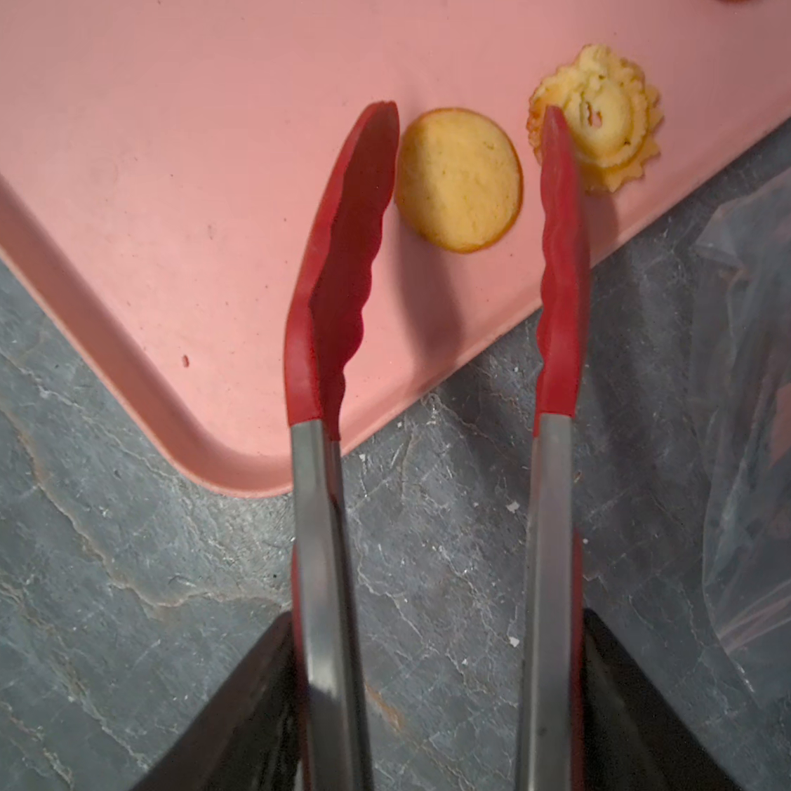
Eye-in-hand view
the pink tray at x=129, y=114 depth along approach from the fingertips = 9.9 cm
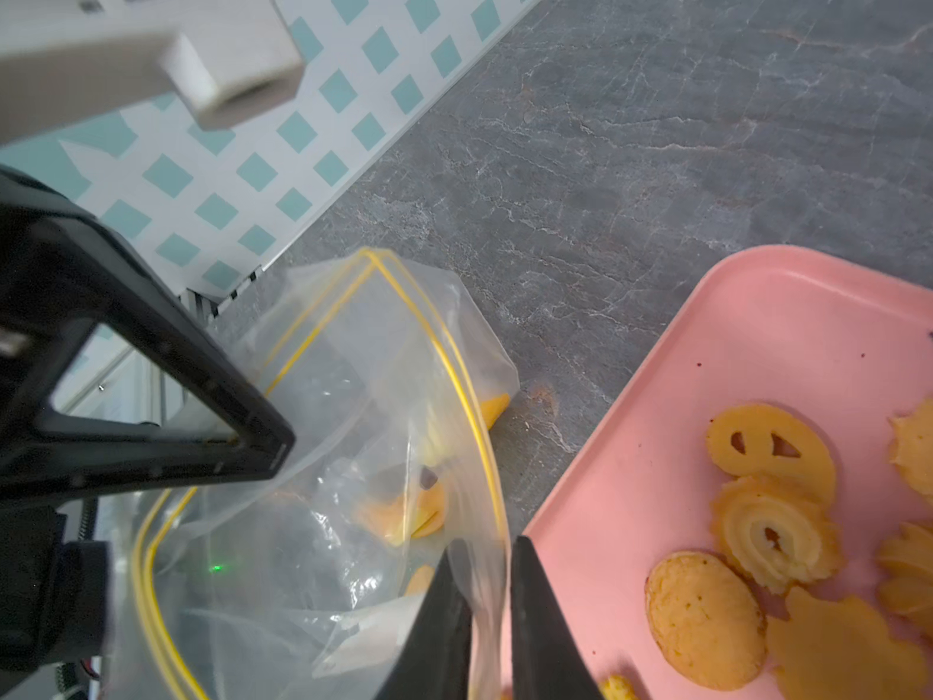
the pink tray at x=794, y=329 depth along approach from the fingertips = 10.7 cm
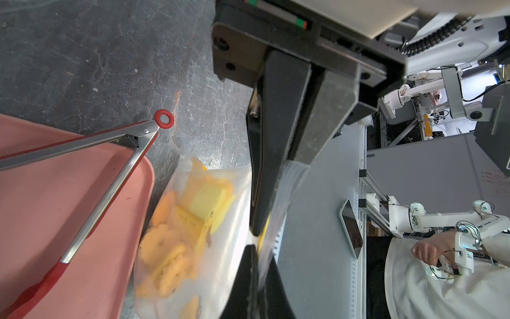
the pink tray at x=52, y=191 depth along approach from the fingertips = 7.4 cm
